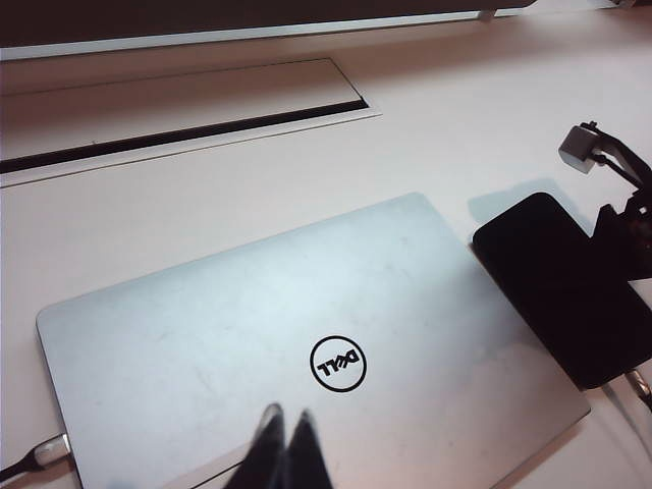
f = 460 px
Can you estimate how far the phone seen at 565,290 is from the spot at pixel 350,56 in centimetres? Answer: 37.9 cm
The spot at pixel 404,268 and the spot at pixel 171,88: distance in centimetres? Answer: 29.9 cm
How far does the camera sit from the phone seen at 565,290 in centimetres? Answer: 38.4 cm
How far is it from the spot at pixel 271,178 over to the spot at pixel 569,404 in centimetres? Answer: 30.7 cm
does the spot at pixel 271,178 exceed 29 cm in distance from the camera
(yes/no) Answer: yes
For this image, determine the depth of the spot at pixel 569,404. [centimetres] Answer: 34.4 cm
